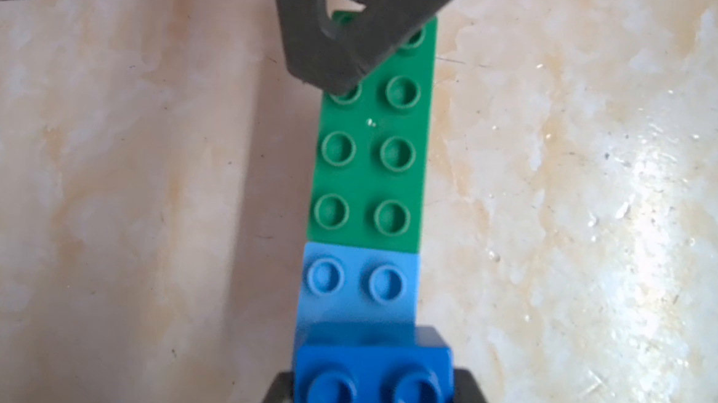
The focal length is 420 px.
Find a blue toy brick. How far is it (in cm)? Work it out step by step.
Location: (358, 282)
Edges: (300, 291), (416, 304)
Size in pixels = √((416 - 300)² + (304 - 291)²) = 117 px
Real size ≈ 2.9 cm
Depth = focal length × real size / size in pixels = 420 × 2.9 / 117 = 10.4 cm
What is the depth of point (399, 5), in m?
0.083
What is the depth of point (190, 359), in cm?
18.7
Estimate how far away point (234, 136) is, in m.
0.204
